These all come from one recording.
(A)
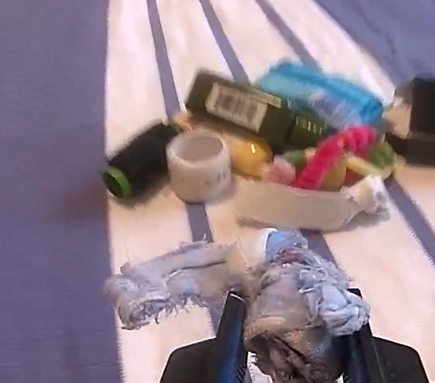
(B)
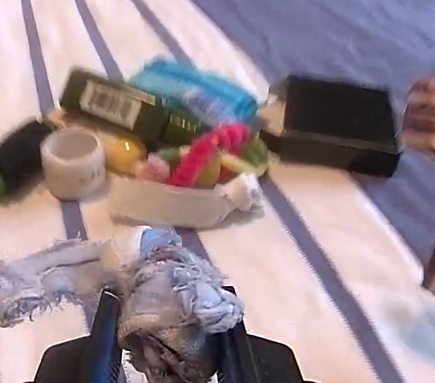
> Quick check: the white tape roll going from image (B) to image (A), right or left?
right
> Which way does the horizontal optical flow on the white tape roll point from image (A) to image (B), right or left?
left
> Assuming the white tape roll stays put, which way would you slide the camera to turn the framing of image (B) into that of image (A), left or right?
left
